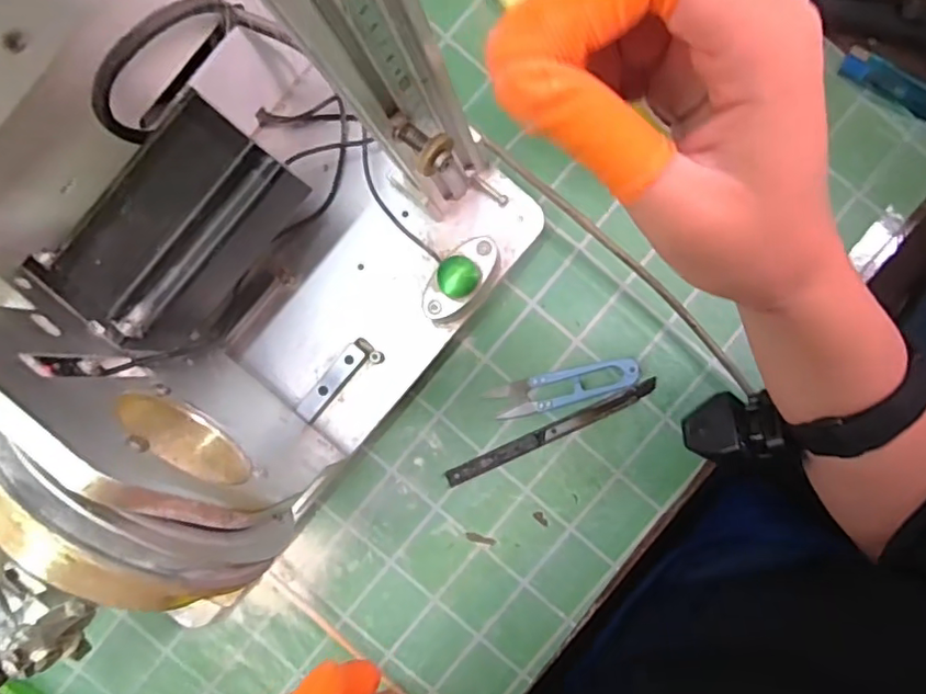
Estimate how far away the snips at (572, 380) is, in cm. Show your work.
Opposite edges: (489, 398), (637, 361)
Physical size ≈ 9.9 cm
Size in pixels = √((637 - 489)² + (398 - 361)²) = 153 px
Focal length ≈ 630 px
Depth = focal length · physical size / size in pixels = 630 · 9.9 / 153 = 40.8 cm
